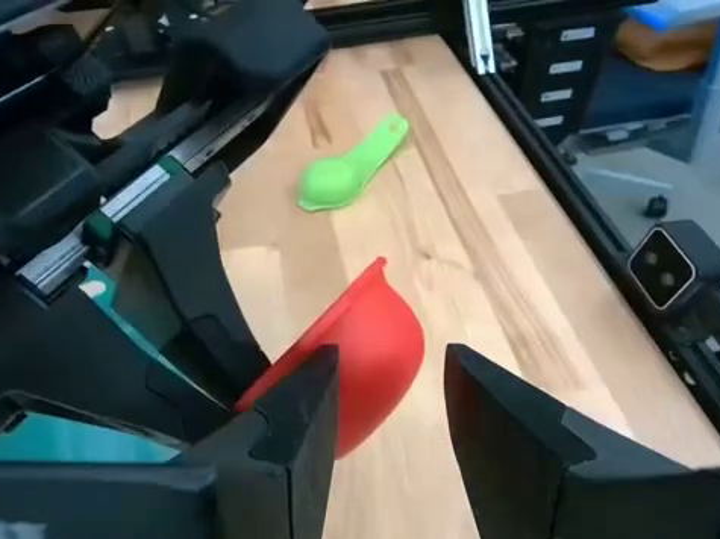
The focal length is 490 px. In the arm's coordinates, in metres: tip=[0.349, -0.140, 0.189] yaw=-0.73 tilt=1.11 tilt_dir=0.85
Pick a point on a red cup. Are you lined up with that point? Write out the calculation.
Red cup: at (367, 323)
Spot straight below the gripper: (387, 390)
Error right in the picture ≈ -0.004 m
Error up in the picture ≈ 0.012 m
Picture right, in the arm's axes = (cos(yaw), sin(yaw)) = (cos(-0.73), sin(-0.73)) = (0.745, -0.667)
Picture up, in the arm's axes = (-sin(yaw), cos(yaw)) = (0.667, 0.745)
Move = error right × picture right + error up × picture up = -0.004 × (0.745, -0.667) + 0.012 × (0.667, 0.745) = (0.005, 0.012) m
Goal = tip + move = (0.349, -0.140) + (0.005, 0.012) = (0.354, -0.128) m
Distance to move = √(0.005² + 0.012²) = 0.013 m
Lined up (within 0.02 m)? 0.013 < 0.02, so yes
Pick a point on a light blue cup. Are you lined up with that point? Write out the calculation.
Light blue cup: at (47, 439)
Spot straight below the gripper: (387, 390)
Error right in the picture ≈ -0.186 m
Error up in the picture ≈ 0.066 m (as if seen from straight overhead; perspective puts the point's pixel below the landing spot)
Picture right, in the arm's axes = (cos(yaw), sin(yaw)) = (cos(-0.73), sin(-0.73)) = (0.745, -0.667)
Picture up, in the arm's axes = (-sin(yaw), cos(yaw)) = (0.667, 0.745)
Move = error right × picture right + error up × picture up = -0.186 × (0.745, -0.667) + 0.066 × (0.667, 0.745) = (-0.095, 0.173) m
Goal = tip + move = (0.349, -0.140) + (-0.095, 0.173) = (0.254, 0.033) m
Distance to move = √((-0.095)² + 0.173²) = 0.197 m
Lined up (within 0.02 m)? 0.197 ≥ 0.02, so no
